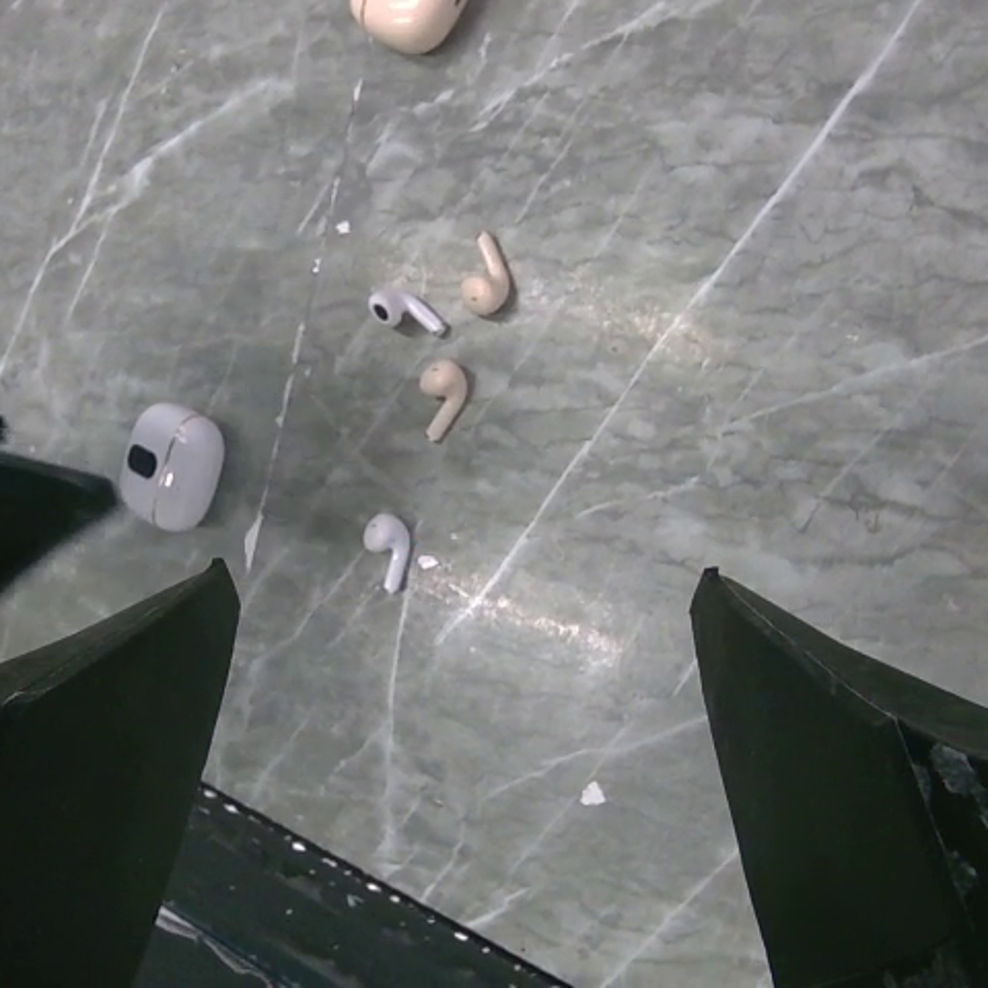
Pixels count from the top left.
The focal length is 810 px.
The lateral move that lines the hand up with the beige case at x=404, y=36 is 2.9cm left.
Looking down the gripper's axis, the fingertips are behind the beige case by 24.5cm.
